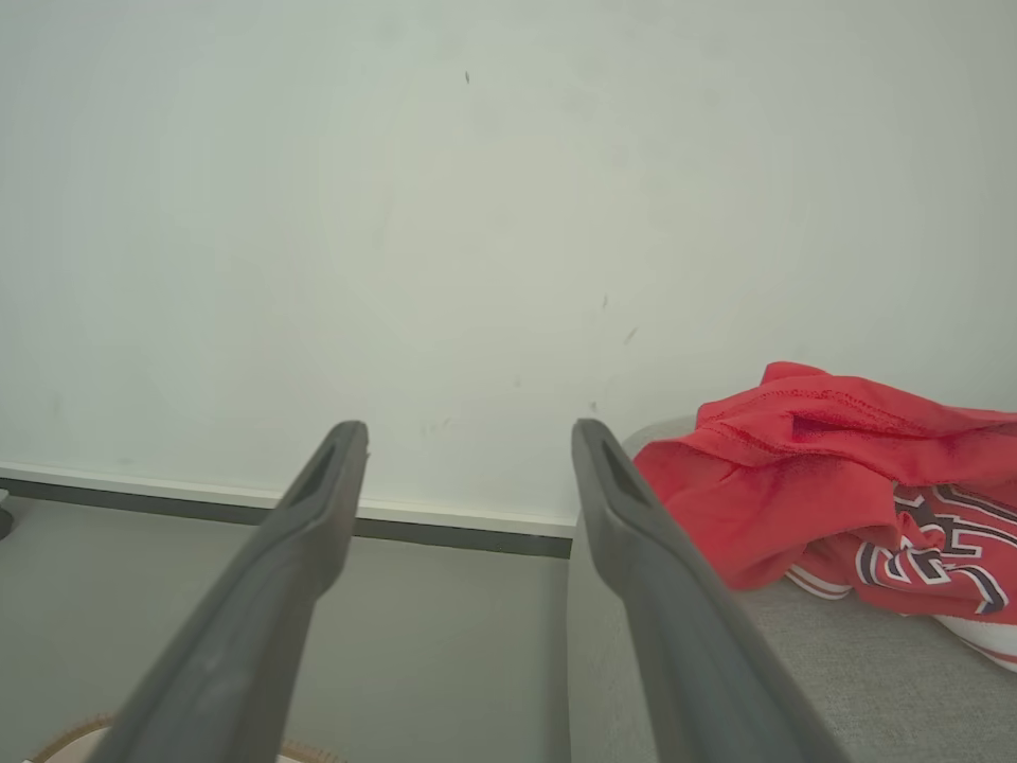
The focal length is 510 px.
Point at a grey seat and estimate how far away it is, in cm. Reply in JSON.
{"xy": [912, 697], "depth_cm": 21.9}
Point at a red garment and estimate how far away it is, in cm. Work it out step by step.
Pixel: (846, 485)
Endpoints: (892, 609), (947, 407)
Size in the image = √((947 − 892)² + (609 − 407)²) = 209 px
True size ≈ 9.8 cm
Depth = focal length × true size / size in the image = 510 × 9.8 / 209 = 23.9 cm
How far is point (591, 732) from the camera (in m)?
0.34
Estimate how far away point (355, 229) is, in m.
0.54
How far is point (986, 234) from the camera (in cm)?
45.7
